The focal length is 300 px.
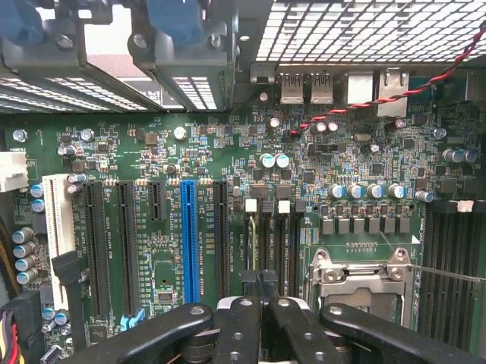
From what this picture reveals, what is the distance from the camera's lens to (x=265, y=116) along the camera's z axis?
0.193m

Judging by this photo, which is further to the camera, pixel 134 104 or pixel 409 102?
pixel 409 102

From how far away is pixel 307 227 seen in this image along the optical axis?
7.99 inches

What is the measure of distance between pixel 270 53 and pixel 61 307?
0.196 metres

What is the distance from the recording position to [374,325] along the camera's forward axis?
0.090m

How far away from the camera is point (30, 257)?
19.6 centimetres

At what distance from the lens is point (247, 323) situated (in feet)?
0.296

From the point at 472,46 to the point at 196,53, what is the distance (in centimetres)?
9.1

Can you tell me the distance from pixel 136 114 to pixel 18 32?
0.388 ft

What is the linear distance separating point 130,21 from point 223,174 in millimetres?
123

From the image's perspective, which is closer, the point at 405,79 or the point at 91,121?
the point at 405,79

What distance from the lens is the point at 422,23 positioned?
0.108 meters

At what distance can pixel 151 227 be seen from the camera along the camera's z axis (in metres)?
0.199

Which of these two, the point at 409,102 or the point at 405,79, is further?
the point at 409,102

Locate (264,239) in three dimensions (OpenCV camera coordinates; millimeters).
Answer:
(15, 36, 201)

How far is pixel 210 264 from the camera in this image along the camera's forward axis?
0.669ft

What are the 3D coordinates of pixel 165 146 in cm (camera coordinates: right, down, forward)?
(-5.0, -2.5, 19.3)
